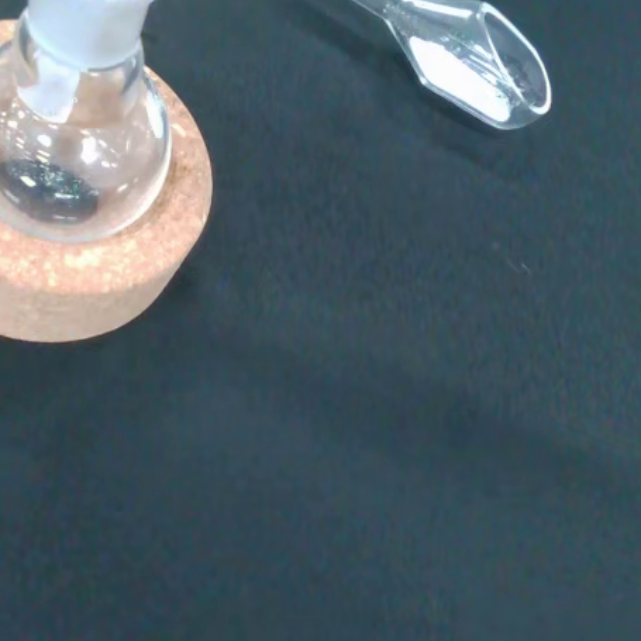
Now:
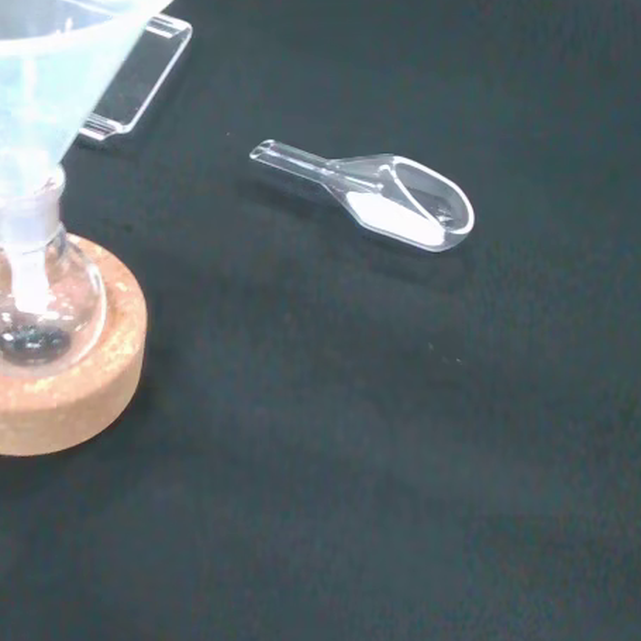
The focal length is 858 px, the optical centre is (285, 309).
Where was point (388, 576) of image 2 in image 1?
[456, 518]
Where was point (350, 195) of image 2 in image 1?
[413, 40]
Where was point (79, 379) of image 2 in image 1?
[136, 256]
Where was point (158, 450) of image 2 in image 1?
[201, 346]
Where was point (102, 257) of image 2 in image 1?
[151, 81]
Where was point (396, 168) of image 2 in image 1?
[485, 19]
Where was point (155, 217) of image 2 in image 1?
[185, 29]
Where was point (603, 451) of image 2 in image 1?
out of view
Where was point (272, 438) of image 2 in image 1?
[330, 342]
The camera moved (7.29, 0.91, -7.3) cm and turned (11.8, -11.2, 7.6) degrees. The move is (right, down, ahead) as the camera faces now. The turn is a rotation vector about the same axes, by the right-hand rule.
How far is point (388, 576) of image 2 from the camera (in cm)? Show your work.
Same point in image 1: (456, 518)
Lens distortion: small
Without the rotation = (456, 518) rotated by (-11.8, 11.2, -7.6) degrees = (705, 699)
Parallax in x = 705 - 388 = 317 px
Pixels from centre = 705 - 285 = 420 px
Depth = (focal length * move right - pixels from centre * move ahead) / parallax = (858 * 7.29 - 420 * (-7.3)) / 317 = (6254.82 - (-3066)) / 317 = 9320.82 / 317 = 29.4 cm
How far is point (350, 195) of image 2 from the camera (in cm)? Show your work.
Same point in image 1: (413, 40)
Lens distortion: small
Without the rotation = (413, 40) rotated by (-11.8, 11.2, -7.6) degrees = (556, 192)
Parallax in x = 556 - 350 = 206 px
Pixels from centre = 556 - 285 = 271 px
Depth = (focal length * move right - pixels from centre * move ahead) / parallax = (858 * 7.29 - 271 * (-7.3)) / 206 = (6254.82 - (-1978.3)) / 206 = 8233.12 / 206 = 40.0 cm
